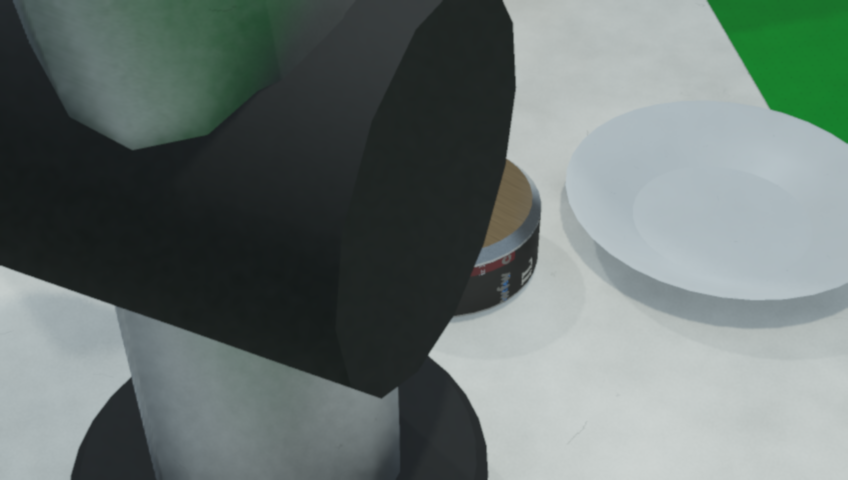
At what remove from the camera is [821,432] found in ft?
1.433

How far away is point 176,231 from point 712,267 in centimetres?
30.3

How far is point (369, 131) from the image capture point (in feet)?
0.778

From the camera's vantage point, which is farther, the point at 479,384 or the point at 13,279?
the point at 13,279

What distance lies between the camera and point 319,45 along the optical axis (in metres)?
0.248

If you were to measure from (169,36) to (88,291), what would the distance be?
0.086 m

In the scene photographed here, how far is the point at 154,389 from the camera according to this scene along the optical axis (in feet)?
1.060

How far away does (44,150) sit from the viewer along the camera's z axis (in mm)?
264

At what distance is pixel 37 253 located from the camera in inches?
11.21

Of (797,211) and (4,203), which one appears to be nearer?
(4,203)

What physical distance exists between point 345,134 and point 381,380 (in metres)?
0.073

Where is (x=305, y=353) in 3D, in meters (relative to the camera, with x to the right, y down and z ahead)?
(-0.027, 0.026, 0.264)

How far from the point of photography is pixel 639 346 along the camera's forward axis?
0.471 meters

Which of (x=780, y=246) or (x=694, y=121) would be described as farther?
(x=694, y=121)

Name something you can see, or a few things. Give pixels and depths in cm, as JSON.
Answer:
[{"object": "plate", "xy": [717, 198], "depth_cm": 53.8}]

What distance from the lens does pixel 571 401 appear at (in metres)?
0.449

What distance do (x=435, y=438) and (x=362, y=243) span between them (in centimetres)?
15.6

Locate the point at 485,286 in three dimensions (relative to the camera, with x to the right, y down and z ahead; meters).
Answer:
(0.025, 0.019, 0.473)
